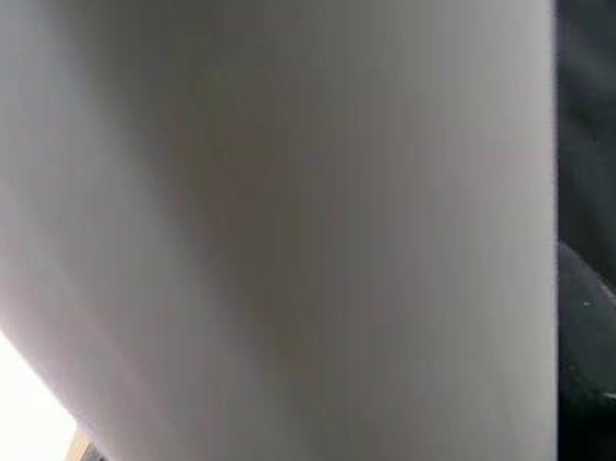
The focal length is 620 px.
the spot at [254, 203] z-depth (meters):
0.050
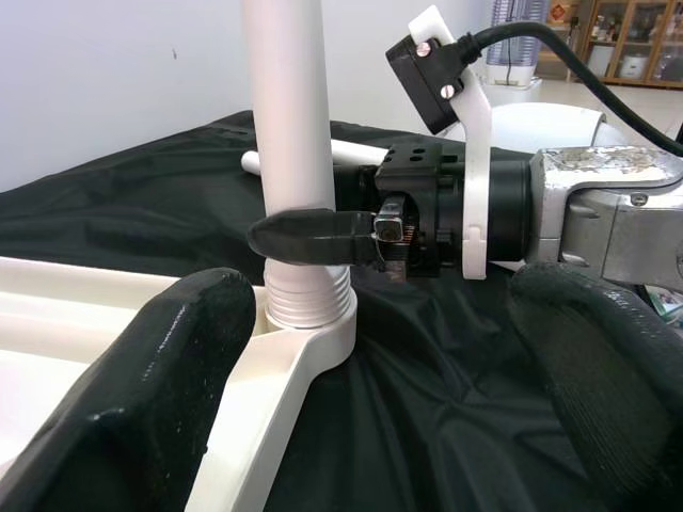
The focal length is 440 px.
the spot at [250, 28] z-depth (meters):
0.203
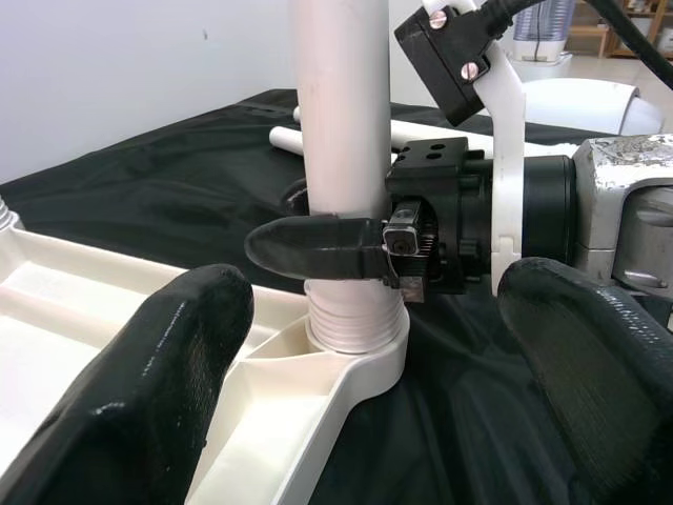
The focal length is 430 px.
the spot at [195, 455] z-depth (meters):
0.070
